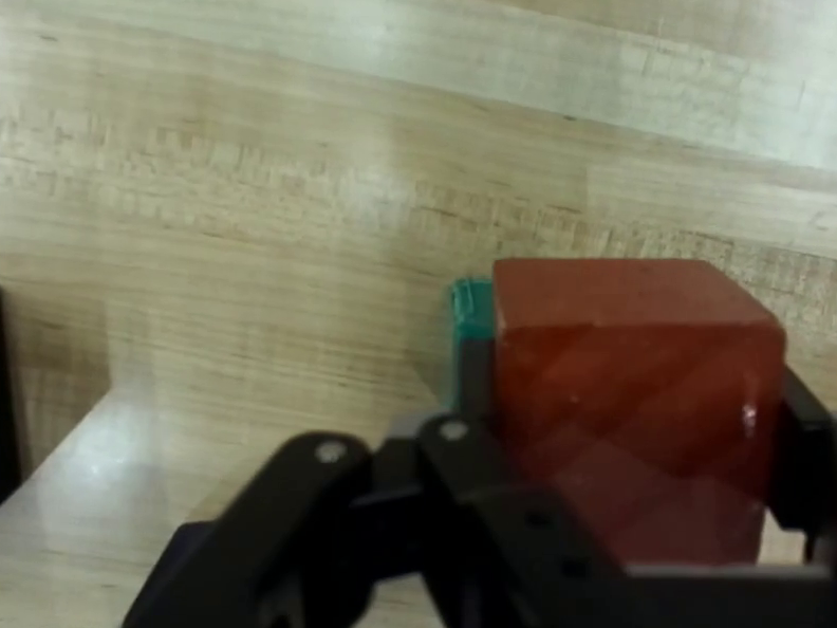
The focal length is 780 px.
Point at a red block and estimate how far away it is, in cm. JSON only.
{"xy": [640, 343], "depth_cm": 13.4}
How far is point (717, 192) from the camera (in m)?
0.23
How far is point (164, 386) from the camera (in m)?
0.24
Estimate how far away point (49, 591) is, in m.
0.26
